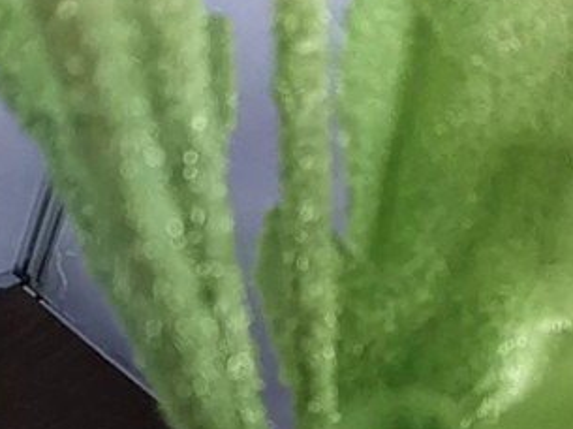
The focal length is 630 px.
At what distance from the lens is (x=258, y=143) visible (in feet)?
2.062

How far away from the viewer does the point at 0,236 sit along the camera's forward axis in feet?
2.189

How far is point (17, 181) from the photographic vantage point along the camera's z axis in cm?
64.9

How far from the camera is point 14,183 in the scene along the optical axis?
25.35 inches

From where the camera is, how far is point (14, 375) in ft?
1.864

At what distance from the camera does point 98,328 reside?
2.411 feet

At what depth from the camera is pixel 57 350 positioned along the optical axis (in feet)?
2.063

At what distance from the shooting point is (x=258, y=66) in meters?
0.611

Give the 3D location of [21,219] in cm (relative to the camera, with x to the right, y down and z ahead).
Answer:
(-30.6, -0.2, 69.2)

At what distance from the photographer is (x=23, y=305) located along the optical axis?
66.5cm
